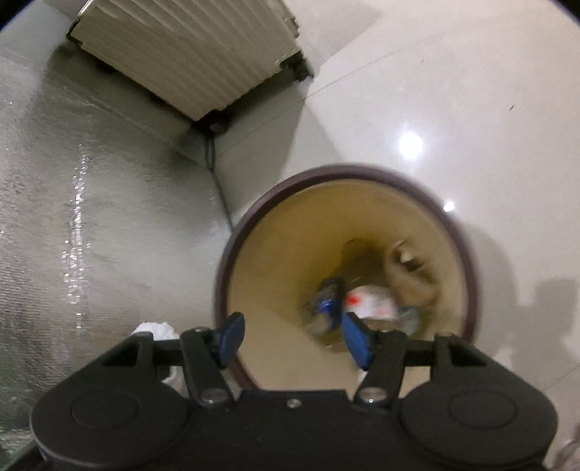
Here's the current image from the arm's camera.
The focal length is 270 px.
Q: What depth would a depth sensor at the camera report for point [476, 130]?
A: The depth is 0.404 m.
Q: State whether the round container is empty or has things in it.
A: It has things in it
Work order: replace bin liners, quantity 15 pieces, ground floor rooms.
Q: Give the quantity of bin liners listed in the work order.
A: The work order lists 15 pieces.
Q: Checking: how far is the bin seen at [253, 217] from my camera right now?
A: The camera is 0.271 m from the bin seen at [253, 217].
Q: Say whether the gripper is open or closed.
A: The gripper is open.
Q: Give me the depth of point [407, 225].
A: Looks like 0.294 m.
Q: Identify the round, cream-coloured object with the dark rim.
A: A bin
